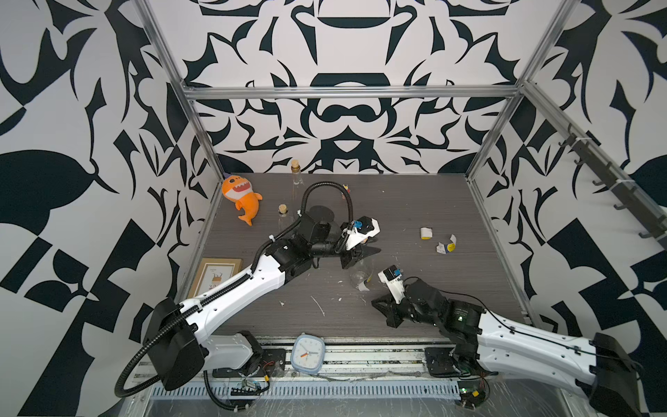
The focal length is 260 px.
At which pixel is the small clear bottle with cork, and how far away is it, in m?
(283, 209), 0.765 m
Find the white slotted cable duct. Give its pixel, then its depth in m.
(402, 390), 0.721 m
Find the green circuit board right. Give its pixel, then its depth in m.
(472, 393), 0.719 m
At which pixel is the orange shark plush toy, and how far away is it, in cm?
(245, 199), 106.1 cm
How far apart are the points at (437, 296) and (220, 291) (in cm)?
45.2
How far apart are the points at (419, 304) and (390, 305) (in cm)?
9.4
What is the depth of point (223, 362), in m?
0.56
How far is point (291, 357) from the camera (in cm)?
73.4
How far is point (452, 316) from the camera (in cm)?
59.3
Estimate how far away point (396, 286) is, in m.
0.70
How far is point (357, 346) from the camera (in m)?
0.80
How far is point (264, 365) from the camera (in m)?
0.73
